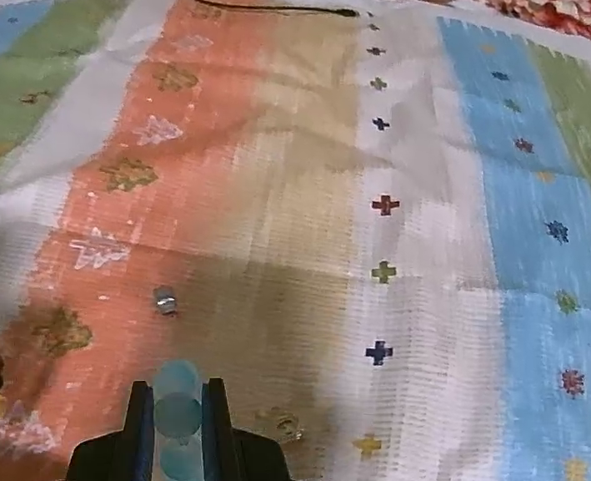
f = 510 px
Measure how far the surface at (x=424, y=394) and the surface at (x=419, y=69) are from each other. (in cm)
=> 34.4
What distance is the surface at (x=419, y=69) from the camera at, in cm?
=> 49.8
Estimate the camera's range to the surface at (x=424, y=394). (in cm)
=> 27.9
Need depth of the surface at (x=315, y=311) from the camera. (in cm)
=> 31.3
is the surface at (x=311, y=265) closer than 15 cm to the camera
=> no
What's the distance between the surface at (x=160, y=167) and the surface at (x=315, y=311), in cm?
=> 16.3
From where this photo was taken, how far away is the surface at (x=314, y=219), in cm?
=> 35.8
